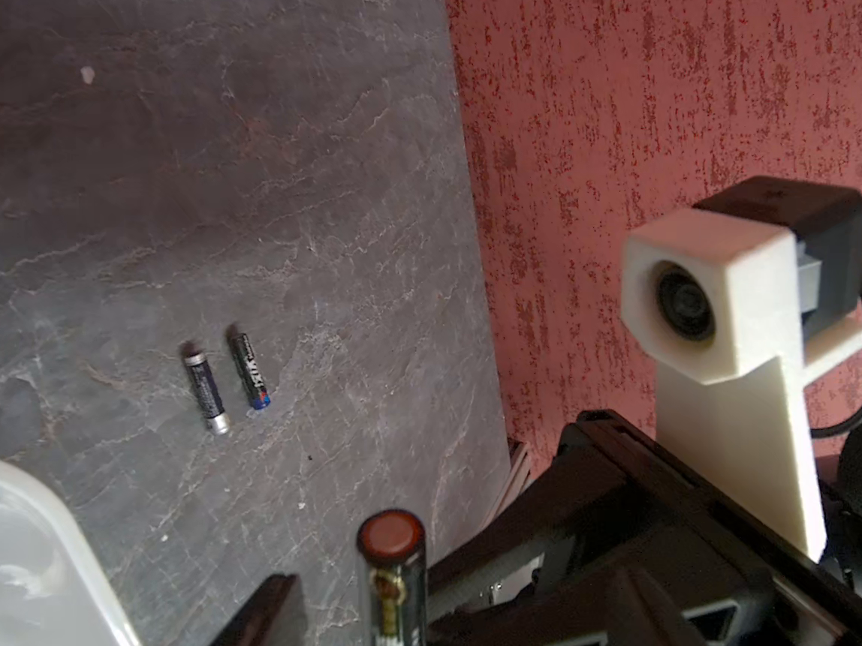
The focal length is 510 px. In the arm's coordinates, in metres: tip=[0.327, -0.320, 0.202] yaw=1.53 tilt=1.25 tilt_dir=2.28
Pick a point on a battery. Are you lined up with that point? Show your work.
Battery: pixel (393, 531)
Where the gripper would land if lowered vertically: (400, 587)
Error right in the picture ~ -0.002 m
Error up in the picture ~ 0.010 m
Picture right, in the arm's axes = (cos(yaw), sin(yaw)) = (cos(1.53), sin(1.53)) = (0.041, 0.999)
Picture up, in the arm's axes = (-sin(yaw), cos(yaw)) = (-0.999, 0.041)
Move = error right * picture right + error up * picture up = -0.002 * (0.041, 0.999) + 0.010 * (-0.999, 0.041) = (-0.010, -0.002) m
Goal = tip + move = (0.327, -0.320) + (-0.010, -0.002) = (0.317, -0.322) m
Distance to move = sqrt((-0.010)**2 + (-0.002)**2) = 0.010 m
Lined up (within 0.02 m)? 0.010 < 0.02, so yes
